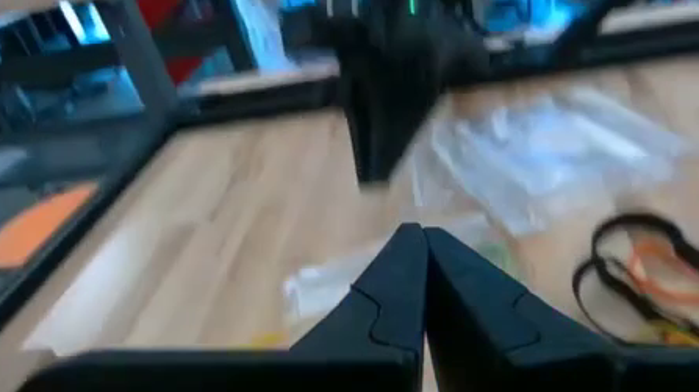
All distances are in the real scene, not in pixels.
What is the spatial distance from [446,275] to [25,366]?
1.071 feet

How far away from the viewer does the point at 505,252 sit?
36.2 centimetres

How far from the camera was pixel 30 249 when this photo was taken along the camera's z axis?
0.634 metres

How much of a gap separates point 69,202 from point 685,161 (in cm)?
73.4

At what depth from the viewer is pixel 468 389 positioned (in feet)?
0.239

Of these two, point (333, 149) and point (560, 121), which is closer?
point (560, 121)

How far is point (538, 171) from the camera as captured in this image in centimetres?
42.9

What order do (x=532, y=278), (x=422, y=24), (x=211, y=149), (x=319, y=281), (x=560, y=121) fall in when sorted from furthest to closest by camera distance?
(x=211, y=149) → (x=560, y=121) → (x=319, y=281) → (x=532, y=278) → (x=422, y=24)

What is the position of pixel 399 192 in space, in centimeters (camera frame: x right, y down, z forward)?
(4.6, -0.3, 45.7)

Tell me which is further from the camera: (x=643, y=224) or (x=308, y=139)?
(x=308, y=139)

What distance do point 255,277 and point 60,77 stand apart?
2030mm

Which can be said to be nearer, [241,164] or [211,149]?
[241,164]

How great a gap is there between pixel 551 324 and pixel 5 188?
2.235 metres

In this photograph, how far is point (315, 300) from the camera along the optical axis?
1.229 feet

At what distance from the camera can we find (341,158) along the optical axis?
537 mm

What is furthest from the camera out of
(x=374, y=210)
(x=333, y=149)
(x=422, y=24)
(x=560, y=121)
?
(x=333, y=149)

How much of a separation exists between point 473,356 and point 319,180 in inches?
17.57

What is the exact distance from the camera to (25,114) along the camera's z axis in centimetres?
244.0

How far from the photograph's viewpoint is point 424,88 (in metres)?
0.334

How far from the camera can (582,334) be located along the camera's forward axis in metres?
0.062

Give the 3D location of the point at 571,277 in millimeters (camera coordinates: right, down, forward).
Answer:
(146, 53, 328)

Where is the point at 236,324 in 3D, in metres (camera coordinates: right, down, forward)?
(-0.080, 0.092, 0.376)

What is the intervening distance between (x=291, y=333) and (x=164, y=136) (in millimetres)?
434
